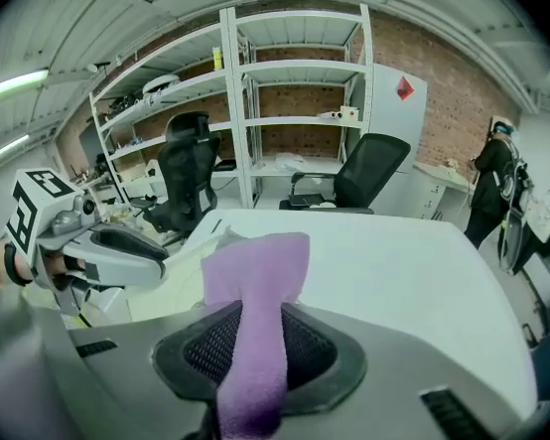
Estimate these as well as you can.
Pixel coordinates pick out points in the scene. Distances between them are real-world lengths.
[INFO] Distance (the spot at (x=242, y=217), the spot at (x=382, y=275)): 33.4 cm
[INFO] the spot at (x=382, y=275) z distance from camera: 23.5 cm
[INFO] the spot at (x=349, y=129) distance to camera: 144.9 cm
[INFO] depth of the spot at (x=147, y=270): 10.9 cm
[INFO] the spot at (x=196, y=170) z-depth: 86.1 cm
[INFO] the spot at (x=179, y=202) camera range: 88.3 cm
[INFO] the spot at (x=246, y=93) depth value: 124.9 cm
